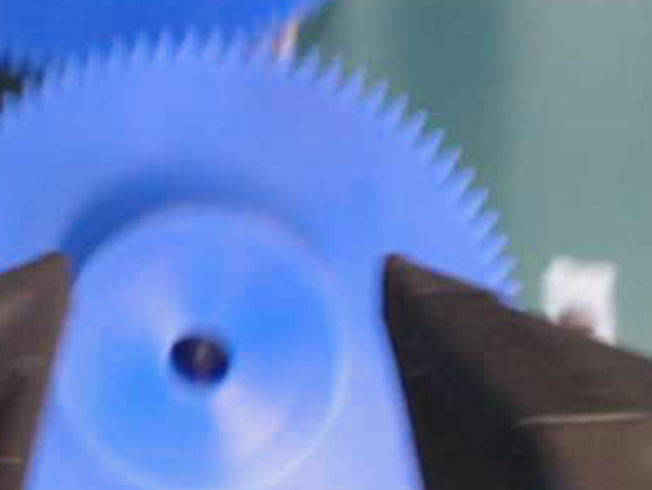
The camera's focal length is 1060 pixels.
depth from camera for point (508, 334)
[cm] Its depth is about 12.3 centimetres.
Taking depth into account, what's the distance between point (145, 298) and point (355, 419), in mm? I get 53 millimetres.
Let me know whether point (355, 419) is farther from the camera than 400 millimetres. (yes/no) no
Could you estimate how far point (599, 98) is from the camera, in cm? Roughly 29.0 centimetres from the viewpoint.
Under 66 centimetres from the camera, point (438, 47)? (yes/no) yes
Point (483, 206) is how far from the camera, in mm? 289 millimetres or so.
